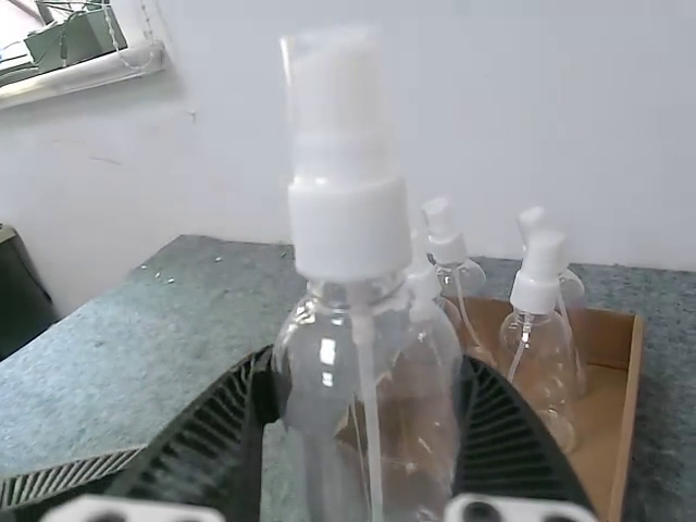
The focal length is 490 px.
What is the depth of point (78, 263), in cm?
116.0
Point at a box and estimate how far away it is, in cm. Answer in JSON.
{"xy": [600, 461], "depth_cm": 34.0}
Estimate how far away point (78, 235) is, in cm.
107.5
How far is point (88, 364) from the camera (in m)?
0.607
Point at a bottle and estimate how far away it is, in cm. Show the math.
Location: (537, 353)
Edge pixels: (500, 342), (567, 341)
Span in the image = √((567 - 500)² + (342 - 341)²) = 67 px
Physical span ≈ 4.4 cm
Distance from the camera = focal length × physical span / span in the image = 490 × 4.4 / 67 = 32.2 cm
